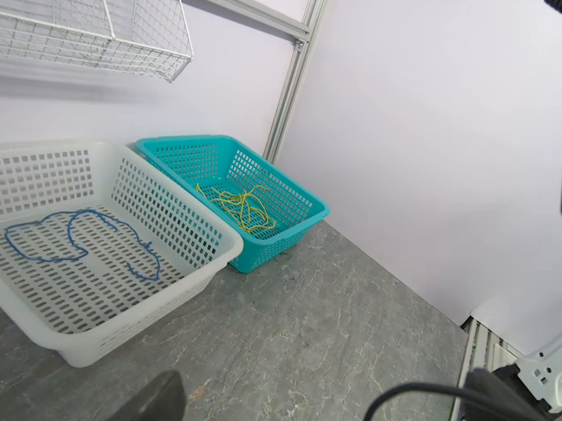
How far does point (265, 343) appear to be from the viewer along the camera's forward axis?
46.7 cm

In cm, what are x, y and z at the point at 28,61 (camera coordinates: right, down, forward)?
(-36.2, -20.3, 49.2)

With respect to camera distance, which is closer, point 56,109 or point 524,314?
point 56,109

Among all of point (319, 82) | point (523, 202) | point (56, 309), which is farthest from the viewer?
point (319, 82)

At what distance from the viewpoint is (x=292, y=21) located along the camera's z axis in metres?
0.74

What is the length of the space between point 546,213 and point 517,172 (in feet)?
0.32

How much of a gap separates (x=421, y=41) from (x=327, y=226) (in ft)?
1.55

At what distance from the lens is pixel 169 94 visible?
0.66 m

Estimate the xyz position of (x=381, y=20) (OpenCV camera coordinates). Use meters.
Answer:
(0.244, -0.423, 0.696)

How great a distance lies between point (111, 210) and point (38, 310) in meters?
0.22

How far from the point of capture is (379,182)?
2.550 ft

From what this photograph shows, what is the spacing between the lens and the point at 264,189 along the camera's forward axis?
762 millimetres

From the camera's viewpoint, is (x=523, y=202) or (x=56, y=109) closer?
(x=56, y=109)

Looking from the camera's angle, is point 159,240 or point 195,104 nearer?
point 159,240

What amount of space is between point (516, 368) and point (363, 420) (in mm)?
224

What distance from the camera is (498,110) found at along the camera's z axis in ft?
1.91

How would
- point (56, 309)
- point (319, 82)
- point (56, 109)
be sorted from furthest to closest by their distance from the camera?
point (319, 82) → point (56, 109) → point (56, 309)

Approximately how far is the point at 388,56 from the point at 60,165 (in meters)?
0.70

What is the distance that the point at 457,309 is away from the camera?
0.71m

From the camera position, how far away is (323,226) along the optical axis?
809mm

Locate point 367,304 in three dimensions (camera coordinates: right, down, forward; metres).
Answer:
(0.187, 0.188, 0.609)

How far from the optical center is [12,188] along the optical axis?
501 mm

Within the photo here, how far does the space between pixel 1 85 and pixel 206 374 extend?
47.8 centimetres
